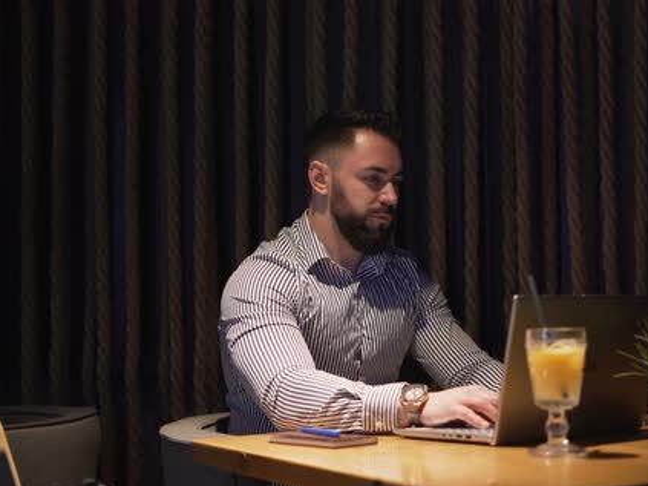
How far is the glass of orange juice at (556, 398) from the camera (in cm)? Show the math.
Edges: (556, 327), (556, 457)
Physical span ~ 20.7 cm
Span in pixels = 457 - 327 = 130 px
Focal length ~ 1120 px
Distance from the camera = focal length * physical span / span in pixels = 1120 * 20.7 / 130 = 178.3 cm
